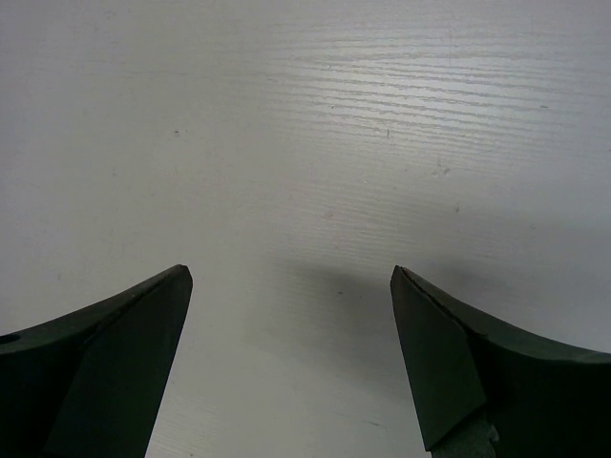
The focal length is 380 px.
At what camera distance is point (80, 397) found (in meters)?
0.078

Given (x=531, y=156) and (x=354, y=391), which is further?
(x=354, y=391)

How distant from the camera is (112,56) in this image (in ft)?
0.914

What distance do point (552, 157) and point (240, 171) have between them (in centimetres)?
18.7

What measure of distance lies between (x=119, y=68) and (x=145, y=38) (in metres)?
0.032

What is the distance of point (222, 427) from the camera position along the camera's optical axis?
0.307 metres

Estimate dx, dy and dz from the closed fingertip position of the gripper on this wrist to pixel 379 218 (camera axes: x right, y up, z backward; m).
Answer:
(0.052, 0.027, -0.083)

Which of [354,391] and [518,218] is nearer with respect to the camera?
[518,218]

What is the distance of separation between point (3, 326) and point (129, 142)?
0.262m

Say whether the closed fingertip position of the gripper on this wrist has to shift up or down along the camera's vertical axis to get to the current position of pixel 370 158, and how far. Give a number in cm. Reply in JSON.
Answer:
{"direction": "up", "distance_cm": 6.3}

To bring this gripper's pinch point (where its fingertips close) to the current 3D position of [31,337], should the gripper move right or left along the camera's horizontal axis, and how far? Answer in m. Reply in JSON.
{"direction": "left", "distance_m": 0.050}

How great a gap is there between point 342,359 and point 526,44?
0.216 meters

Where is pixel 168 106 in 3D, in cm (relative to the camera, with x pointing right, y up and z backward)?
(-10.0, 9.3, -27.0)

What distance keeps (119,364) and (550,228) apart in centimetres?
21.3

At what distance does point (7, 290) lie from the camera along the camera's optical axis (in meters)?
0.371

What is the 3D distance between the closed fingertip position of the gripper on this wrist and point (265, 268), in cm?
11.9

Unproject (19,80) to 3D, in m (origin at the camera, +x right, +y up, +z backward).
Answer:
(-0.244, 0.131, -0.315)

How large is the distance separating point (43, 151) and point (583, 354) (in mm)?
387

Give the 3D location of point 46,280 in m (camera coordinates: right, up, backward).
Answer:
(-0.244, -0.043, -0.348)

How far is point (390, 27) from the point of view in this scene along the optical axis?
21.1cm

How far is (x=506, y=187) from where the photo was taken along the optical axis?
205mm

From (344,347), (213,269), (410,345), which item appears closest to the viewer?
(410,345)

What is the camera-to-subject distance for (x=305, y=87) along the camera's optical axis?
233mm

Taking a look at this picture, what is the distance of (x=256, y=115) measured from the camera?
0.248 m

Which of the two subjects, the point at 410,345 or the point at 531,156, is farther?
the point at 531,156

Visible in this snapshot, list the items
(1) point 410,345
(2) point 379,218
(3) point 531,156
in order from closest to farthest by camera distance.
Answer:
1. (1) point 410,345
2. (3) point 531,156
3. (2) point 379,218

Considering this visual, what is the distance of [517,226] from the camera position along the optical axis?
0.207 m
